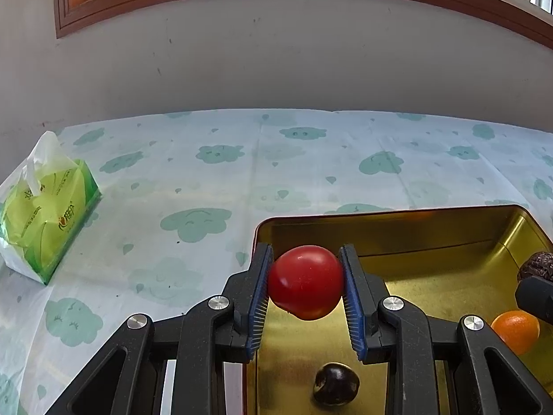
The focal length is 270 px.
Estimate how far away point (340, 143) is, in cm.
36.8
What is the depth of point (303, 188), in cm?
28.8
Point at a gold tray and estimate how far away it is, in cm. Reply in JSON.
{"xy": [452, 261], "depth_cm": 20.7}
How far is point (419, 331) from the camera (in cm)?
6.5
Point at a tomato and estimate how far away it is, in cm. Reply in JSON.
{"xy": [306, 279], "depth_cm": 9.6}
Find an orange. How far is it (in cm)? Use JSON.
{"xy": [508, 323], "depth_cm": 12.6}
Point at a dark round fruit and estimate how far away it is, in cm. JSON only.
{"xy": [336, 387], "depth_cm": 11.3}
